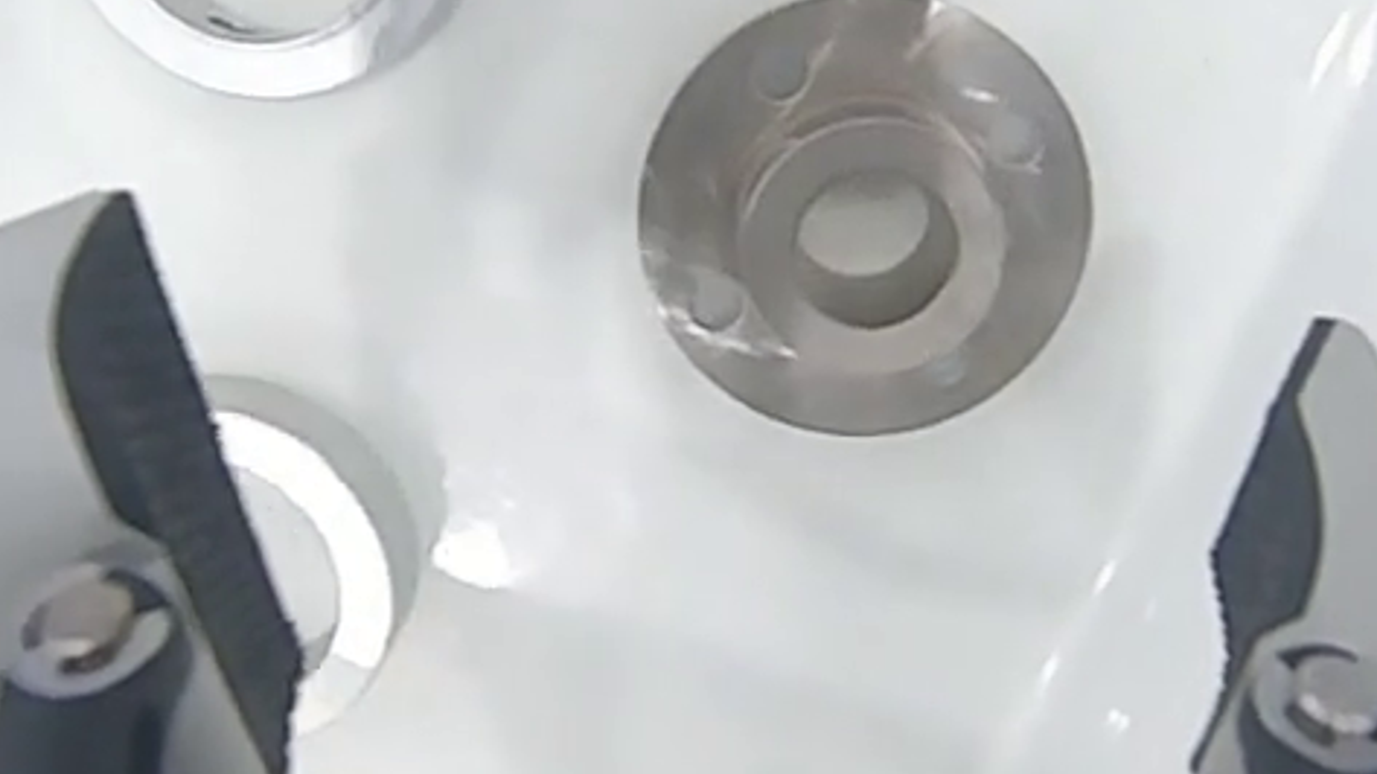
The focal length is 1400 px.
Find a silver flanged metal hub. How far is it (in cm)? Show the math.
Pixel: (860, 216)
Edges: (647, 158), (1082, 266)
Apparent size = sqrt((1082 - 647)^2 + (266 - 158)^2) = 448 px
True size: about 5.5 cm
Distance = focal length * true size / apparent size = 1400 * 5.5 / 448 = 17.2 cm
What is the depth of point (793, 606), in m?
0.20
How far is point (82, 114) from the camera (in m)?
0.18
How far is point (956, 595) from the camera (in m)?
0.19
